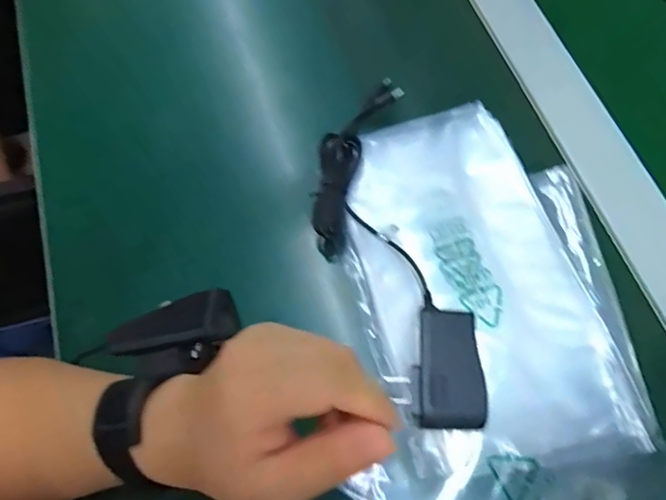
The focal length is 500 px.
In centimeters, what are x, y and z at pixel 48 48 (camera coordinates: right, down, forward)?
(-34.3, -24.3, 61.0)

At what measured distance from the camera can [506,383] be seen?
0.324 metres

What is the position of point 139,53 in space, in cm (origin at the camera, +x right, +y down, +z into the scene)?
(-24.4, -24.8, 63.7)

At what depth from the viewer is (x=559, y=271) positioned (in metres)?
0.350

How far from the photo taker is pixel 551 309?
0.338 meters

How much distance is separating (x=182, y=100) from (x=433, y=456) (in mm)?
580

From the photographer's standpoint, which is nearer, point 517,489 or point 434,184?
point 517,489

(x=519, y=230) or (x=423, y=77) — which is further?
(x=423, y=77)

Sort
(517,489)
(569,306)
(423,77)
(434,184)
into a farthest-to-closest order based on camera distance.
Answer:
(423,77) → (434,184) → (569,306) → (517,489)

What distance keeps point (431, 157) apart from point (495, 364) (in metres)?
0.163

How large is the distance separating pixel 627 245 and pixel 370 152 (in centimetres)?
20.1

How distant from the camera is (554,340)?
33.2cm

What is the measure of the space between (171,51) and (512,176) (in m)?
0.478

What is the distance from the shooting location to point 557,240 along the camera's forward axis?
36.4 cm

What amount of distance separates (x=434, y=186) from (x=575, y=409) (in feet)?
0.594

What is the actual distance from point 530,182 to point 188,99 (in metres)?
0.502

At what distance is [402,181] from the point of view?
15.21 inches

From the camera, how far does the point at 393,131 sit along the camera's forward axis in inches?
15.91

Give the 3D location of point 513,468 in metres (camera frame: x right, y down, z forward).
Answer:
(0.112, 0.135, 0.311)

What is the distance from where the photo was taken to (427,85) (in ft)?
2.078

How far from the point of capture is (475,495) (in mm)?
305

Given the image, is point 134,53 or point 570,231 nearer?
point 570,231

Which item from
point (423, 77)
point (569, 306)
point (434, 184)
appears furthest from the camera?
point (423, 77)
